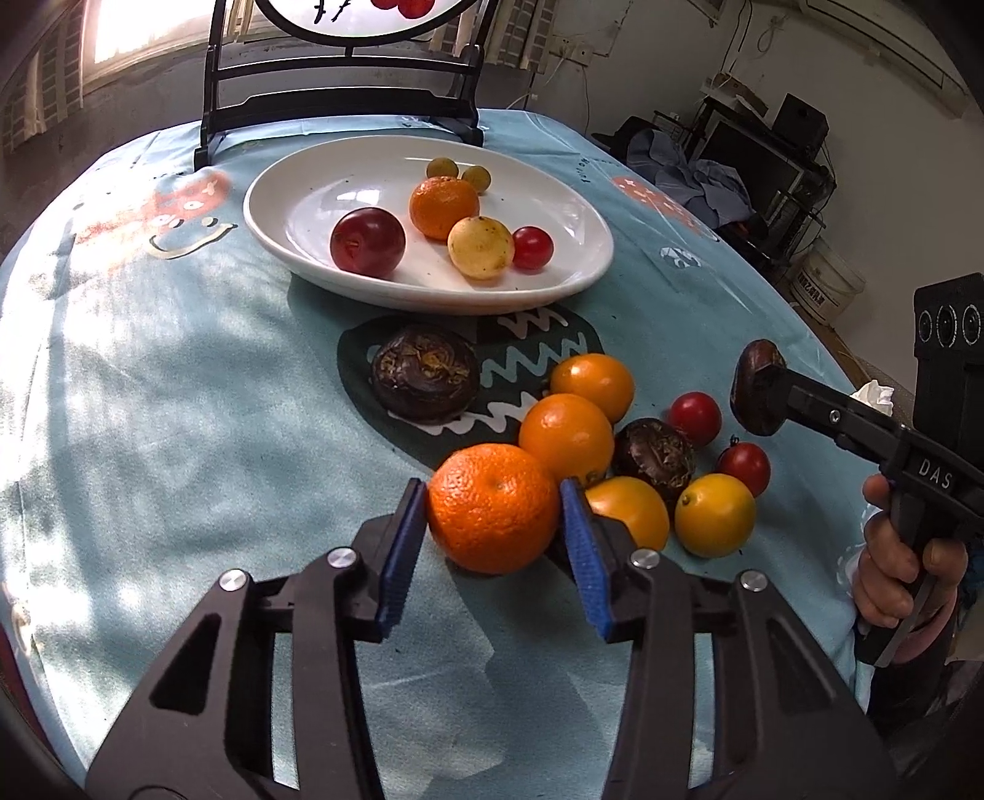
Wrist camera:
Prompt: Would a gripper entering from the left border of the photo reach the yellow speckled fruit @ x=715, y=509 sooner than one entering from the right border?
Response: no

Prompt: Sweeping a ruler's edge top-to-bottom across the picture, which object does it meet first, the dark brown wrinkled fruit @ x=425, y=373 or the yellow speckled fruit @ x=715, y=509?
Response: the dark brown wrinkled fruit

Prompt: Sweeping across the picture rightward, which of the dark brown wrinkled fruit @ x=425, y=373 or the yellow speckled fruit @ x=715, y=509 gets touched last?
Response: the yellow speckled fruit

